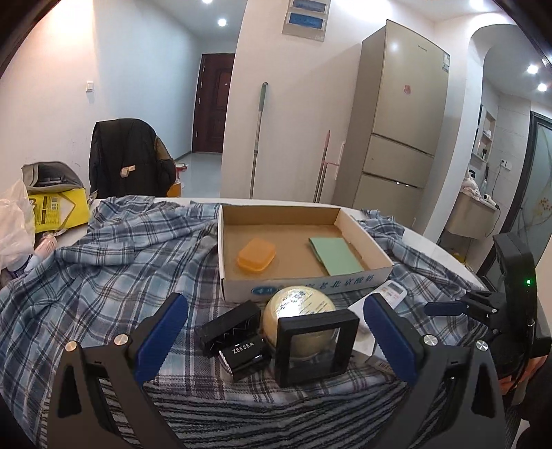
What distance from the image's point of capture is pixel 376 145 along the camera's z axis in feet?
3.528

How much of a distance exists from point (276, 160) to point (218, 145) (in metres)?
2.847

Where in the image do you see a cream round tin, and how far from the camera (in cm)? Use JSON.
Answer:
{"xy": [301, 304], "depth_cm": 19.5}

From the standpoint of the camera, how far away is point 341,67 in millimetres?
1191

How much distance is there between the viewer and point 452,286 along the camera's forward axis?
28.0 cm

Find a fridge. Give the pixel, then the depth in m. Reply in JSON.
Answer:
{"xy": [396, 120], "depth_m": 0.977}

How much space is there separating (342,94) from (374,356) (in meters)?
1.692

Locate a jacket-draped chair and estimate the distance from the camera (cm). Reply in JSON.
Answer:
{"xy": [131, 159], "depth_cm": 105.8}

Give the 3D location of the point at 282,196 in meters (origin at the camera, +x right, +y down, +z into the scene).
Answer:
(0.048, -0.301, 1.736)

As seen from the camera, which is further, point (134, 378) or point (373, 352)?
point (373, 352)

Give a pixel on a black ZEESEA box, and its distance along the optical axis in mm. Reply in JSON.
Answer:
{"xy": [240, 348], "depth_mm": 165}

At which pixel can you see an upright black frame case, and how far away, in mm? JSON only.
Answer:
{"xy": [316, 345], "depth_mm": 169}

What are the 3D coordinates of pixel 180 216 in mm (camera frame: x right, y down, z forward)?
(-177, -31, 365)

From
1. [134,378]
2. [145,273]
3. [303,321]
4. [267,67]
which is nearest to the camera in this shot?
[134,378]

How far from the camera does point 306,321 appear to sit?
6.14 inches

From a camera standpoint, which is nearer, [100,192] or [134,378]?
[134,378]

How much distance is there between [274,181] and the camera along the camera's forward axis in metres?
1.670

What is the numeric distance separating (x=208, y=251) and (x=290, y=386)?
0.715 ft

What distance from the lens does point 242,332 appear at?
19.1 cm

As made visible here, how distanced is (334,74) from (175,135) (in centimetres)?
283.8

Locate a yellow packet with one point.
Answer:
(59, 207)

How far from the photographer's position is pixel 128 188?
110.6cm

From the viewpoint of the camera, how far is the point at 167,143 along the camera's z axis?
9.220ft
